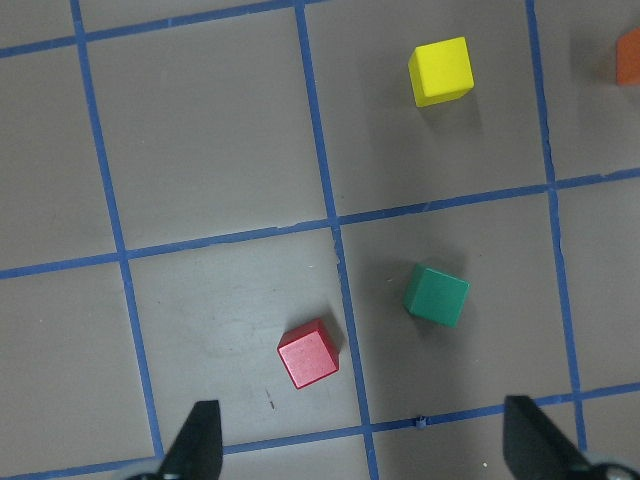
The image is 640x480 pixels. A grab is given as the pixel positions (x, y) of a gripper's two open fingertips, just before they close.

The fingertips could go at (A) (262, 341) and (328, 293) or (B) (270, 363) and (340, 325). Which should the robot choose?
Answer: B

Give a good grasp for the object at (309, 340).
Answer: [[279, 365], [338, 337]]

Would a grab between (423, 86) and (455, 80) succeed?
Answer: No

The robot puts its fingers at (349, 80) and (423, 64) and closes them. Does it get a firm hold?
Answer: No

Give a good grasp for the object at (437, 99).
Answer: [[400, 85], [475, 66]]

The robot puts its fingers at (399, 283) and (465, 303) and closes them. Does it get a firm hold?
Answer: Yes

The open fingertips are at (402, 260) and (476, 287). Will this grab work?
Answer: Yes

